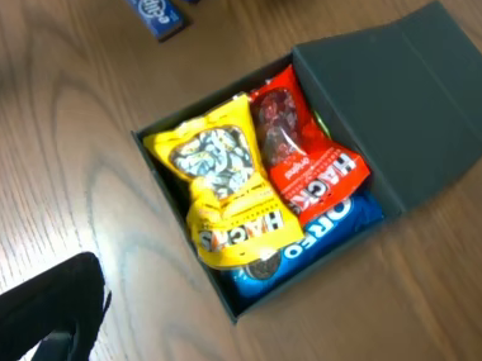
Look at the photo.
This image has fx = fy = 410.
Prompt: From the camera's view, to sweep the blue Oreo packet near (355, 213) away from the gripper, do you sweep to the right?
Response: Yes.

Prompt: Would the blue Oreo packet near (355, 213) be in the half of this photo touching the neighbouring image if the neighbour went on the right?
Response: Yes.

